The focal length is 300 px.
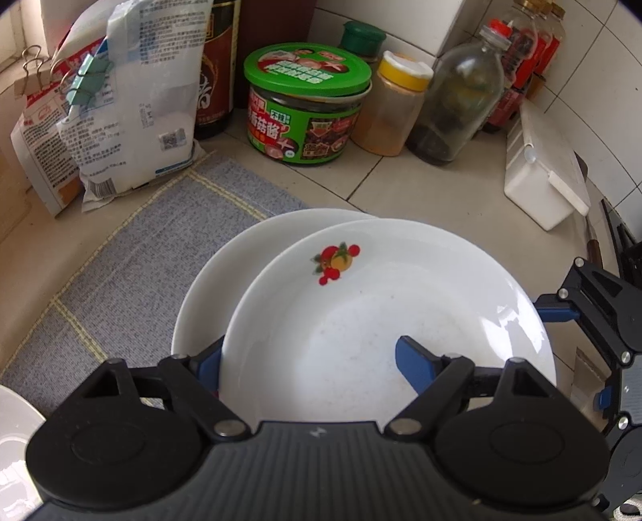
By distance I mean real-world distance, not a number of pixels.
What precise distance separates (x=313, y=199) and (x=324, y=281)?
0.320 feet

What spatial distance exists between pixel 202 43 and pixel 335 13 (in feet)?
0.590

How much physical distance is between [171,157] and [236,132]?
0.082 meters

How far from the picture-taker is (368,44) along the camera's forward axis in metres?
0.213

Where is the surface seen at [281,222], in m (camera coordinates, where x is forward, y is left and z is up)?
(0.170, 0.021, 0.027)

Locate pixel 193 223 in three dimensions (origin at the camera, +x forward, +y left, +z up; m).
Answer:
(0.200, 0.090, 0.033)

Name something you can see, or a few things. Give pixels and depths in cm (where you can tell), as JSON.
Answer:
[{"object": "glass bottle", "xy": [461, 104]}, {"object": "grey placemat", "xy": [140, 272], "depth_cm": 17.5}, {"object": "green-lidded jar", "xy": [304, 112], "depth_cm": 19.7}, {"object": "yellow-capped spice jar", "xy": [393, 104], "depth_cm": 23.5}, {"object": "white box", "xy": [541, 172], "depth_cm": 25.0}]

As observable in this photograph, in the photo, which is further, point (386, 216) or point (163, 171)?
point (386, 216)

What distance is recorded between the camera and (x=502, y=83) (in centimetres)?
20.1

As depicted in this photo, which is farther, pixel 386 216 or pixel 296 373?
pixel 386 216

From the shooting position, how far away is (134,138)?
166mm

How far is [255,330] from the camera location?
5.42 inches

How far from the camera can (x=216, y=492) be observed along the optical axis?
0.130 feet

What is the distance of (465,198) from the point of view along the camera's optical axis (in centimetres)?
28.5

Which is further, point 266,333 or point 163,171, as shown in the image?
point 163,171

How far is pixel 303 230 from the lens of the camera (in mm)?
175

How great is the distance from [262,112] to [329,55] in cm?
8.2

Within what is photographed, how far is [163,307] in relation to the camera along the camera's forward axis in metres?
0.168
